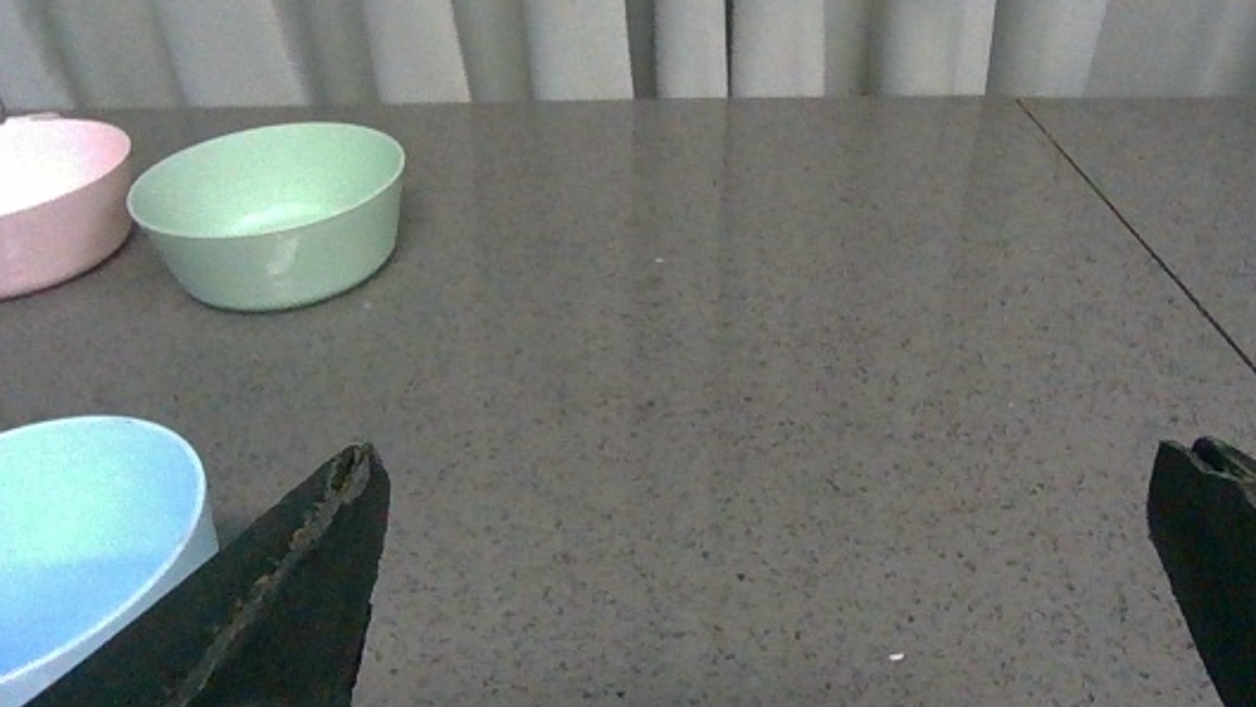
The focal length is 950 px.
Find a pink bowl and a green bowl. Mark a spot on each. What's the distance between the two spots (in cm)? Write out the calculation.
Pink bowl: at (48, 205), depth ≈ 40.4 cm
Green bowl: at (243, 251), depth ≈ 37.9 cm
Gap across the image ≈ 9.8 cm
Depth gap = 40.4 − 37.9 = 2.5 cm
Straight-line distance = √(gap across the image² + depth gap²) = √(9.8² + 2.5²) = 10.1 cm
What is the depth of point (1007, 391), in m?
0.36
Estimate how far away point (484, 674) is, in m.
0.25
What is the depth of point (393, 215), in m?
0.43
